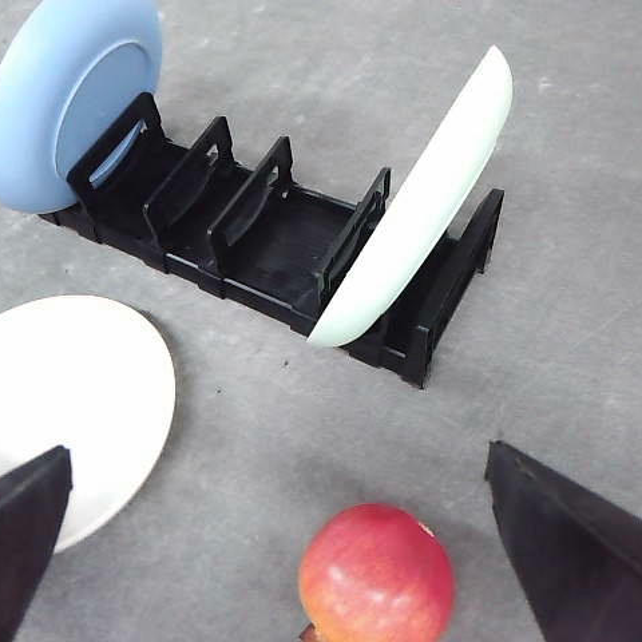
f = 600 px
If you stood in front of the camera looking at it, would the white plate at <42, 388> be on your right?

yes

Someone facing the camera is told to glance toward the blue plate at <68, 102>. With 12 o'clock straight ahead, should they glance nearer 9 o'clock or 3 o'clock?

3 o'clock

